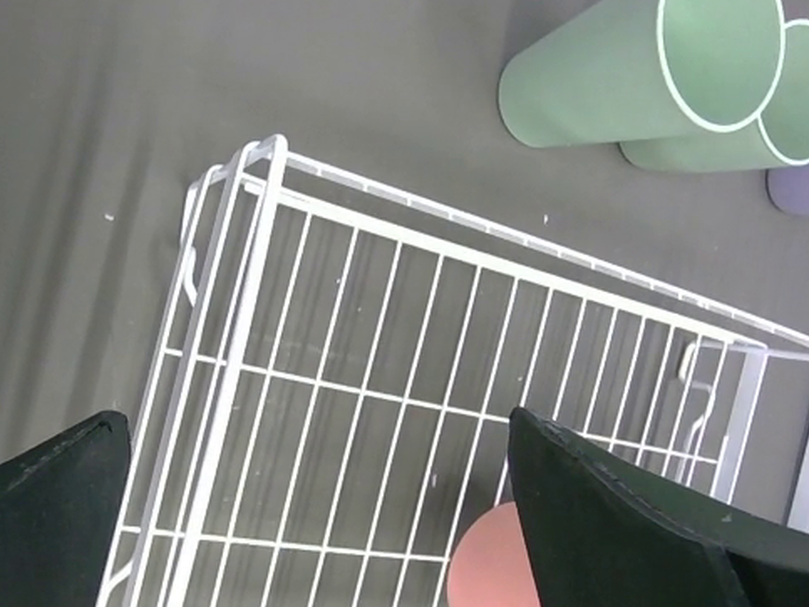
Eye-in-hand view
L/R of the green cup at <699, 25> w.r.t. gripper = right
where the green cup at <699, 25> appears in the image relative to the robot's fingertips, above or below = above
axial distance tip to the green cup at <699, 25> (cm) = 26.8
